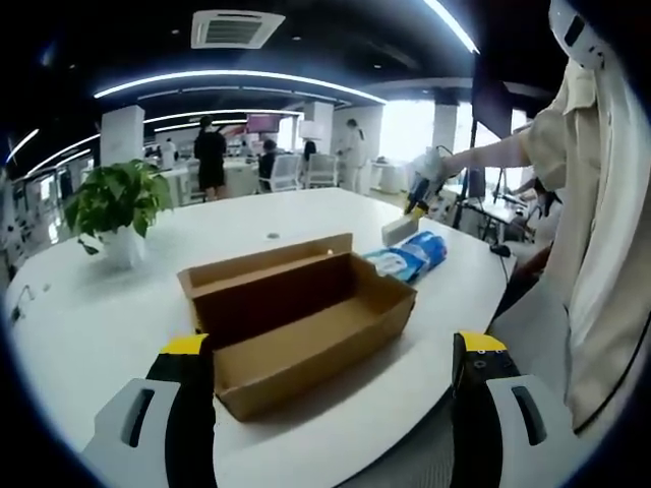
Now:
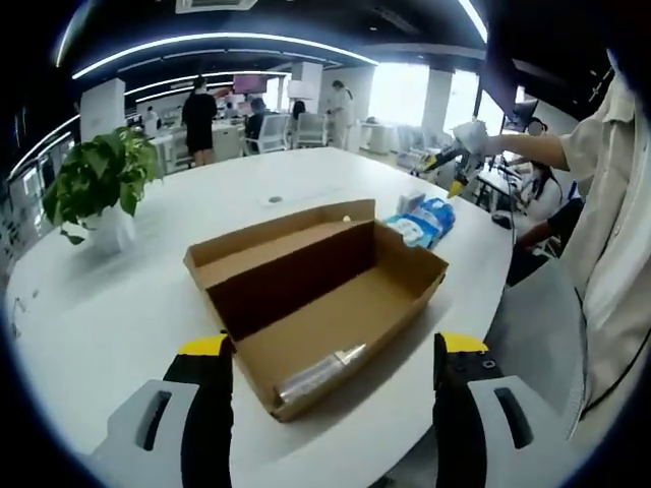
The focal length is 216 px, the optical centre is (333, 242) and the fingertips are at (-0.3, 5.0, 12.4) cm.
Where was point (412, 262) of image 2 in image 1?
[380, 290]
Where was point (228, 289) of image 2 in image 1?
[214, 301]
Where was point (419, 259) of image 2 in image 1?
[386, 287]
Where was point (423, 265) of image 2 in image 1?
[389, 292]
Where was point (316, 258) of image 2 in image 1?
[292, 283]
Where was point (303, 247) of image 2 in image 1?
[282, 272]
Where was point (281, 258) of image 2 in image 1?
[258, 280]
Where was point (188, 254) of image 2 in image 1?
[185, 273]
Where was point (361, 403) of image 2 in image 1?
[320, 414]
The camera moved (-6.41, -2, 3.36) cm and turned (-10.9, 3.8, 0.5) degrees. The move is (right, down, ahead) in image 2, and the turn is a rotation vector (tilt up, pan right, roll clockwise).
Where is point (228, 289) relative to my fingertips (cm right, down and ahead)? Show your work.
In image 1: (214, 301)
Lens distortion: too large to triangulate
Depth ≈ 22.6 cm
Right of the camera ≈ -12.3 cm
Down from the camera ≈ 5.5 cm
From the fingertips = (right, down, depth) - fingertips = (-12.3, 5.5, 22.6) - (-0.3, 5.0, 12.4) = (-12.0, 0.5, 10.2) cm
Between the fingers? no
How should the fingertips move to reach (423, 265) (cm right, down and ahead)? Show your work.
In image 1: (389, 292)
Lens distortion: too large to triangulate
Depth ≈ 31.8 cm
Right of the camera ≈ 14.2 cm
Down from the camera ≈ 3.7 cm
From the fingertips = (right, down, depth) - fingertips = (14.2, 3.7, 31.8) - (-0.3, 5.0, 12.4) = (14.5, -1.3, 19.4) cm
Between the fingers? no
